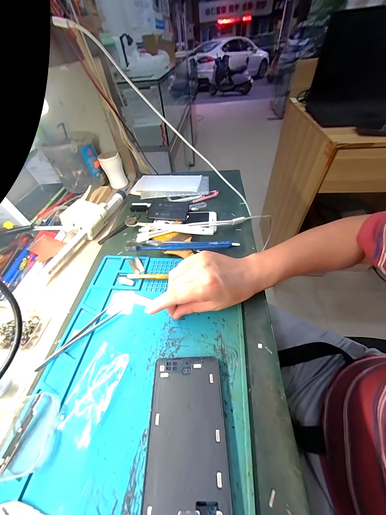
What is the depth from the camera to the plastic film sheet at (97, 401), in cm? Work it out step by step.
Edge pixels: (127, 353), (78, 449)
Real span across the line of sight ≈ 12.3 cm
Span in the image = √((127 - 78)² + (449 - 353)²) = 108 px
Focal length ≈ 190 px
Depth = focal length × real span / span in the image = 190 × 12.3 / 108 = 21.6 cm
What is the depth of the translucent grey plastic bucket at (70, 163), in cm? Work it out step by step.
Edge pixels: (64, 139), (84, 193)
Real span across the line of sight ≈ 14.9 cm
Span in the image = √((84 - 64)² + (193 - 139)²) = 58 px
Depth = focal length × real span / span in the image = 190 × 14.9 / 58 = 48.8 cm
